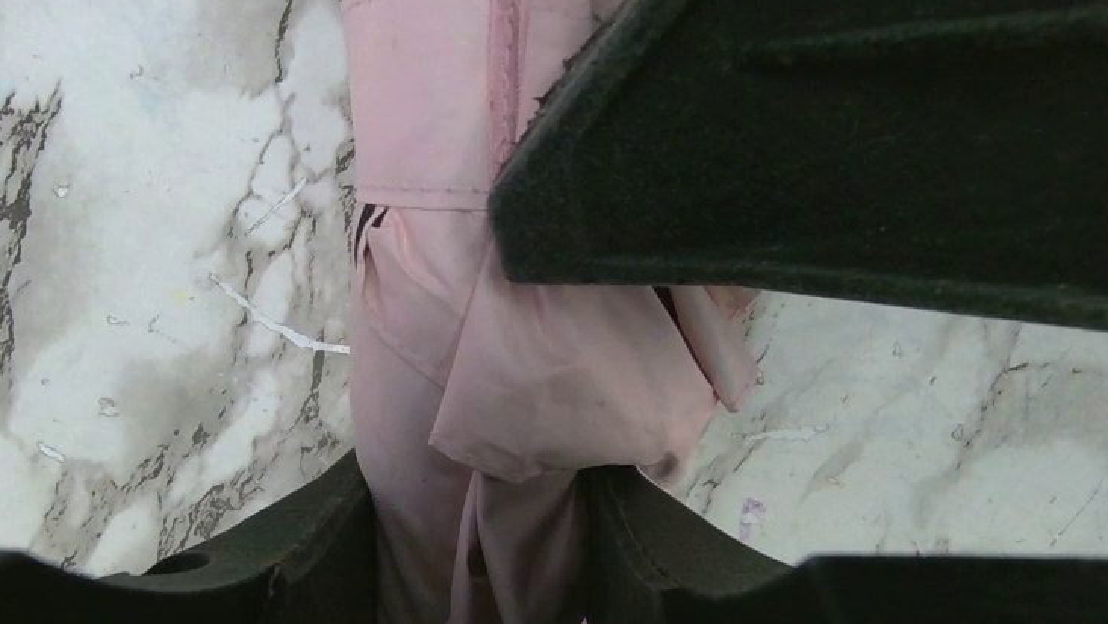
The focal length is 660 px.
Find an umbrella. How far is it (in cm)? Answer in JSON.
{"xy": [539, 362], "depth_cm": 9.0}
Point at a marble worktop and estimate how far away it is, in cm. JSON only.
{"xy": [52, 288], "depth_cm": 14.3}
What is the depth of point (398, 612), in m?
0.110
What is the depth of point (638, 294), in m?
0.096
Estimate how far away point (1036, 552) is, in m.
0.167
